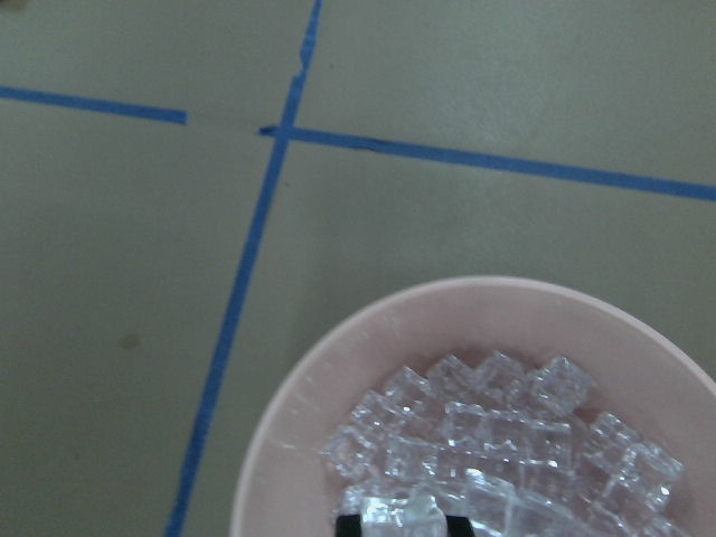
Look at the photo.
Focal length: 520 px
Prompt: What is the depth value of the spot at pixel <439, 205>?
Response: The depth is 0.333 m.

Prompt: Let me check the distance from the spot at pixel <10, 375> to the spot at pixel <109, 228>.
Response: The distance is about 0.109 m.

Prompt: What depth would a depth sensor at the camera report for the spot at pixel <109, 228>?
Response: Its depth is about 0.347 m.

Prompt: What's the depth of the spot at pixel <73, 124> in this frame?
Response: I'd estimate 0.373 m.

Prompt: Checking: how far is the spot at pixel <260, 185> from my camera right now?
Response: About 0.348 m from the camera.

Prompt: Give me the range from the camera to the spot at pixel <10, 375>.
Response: Its depth is about 0.322 m.

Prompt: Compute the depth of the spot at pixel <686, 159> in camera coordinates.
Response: Its depth is about 0.330 m.

